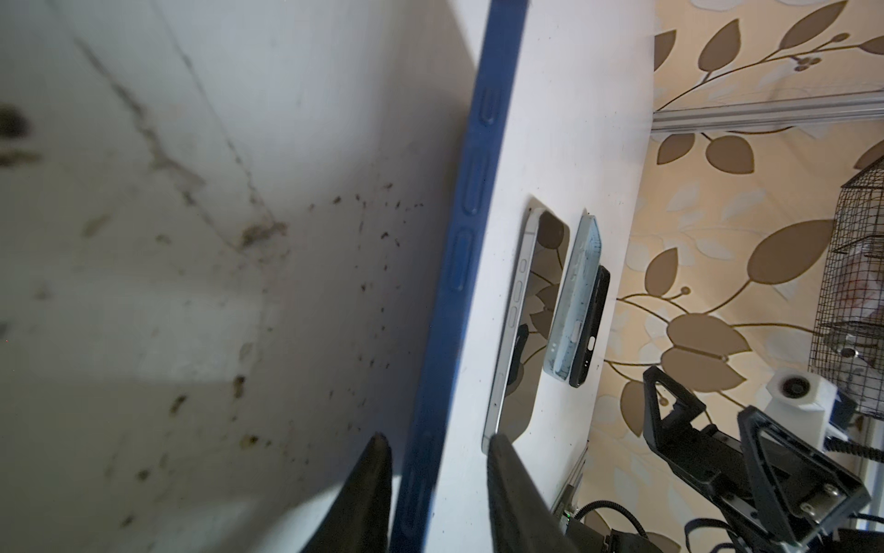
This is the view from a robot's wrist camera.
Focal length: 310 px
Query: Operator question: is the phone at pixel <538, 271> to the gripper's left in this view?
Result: No.
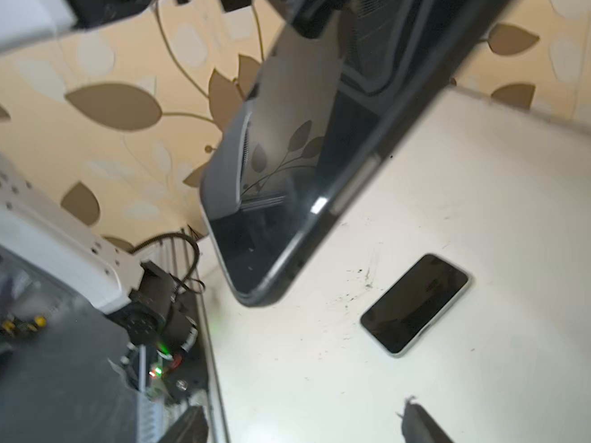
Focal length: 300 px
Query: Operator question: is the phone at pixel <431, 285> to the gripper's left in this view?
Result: No.
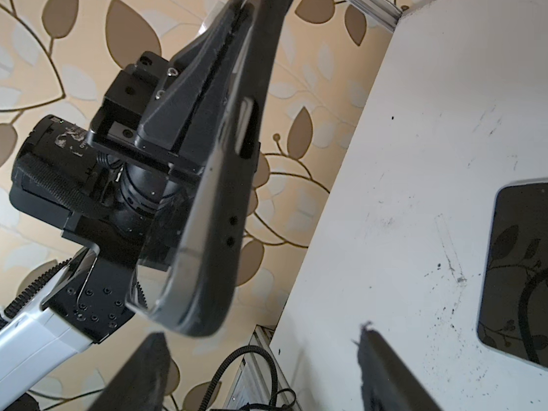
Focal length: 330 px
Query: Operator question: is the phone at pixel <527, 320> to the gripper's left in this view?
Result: No.
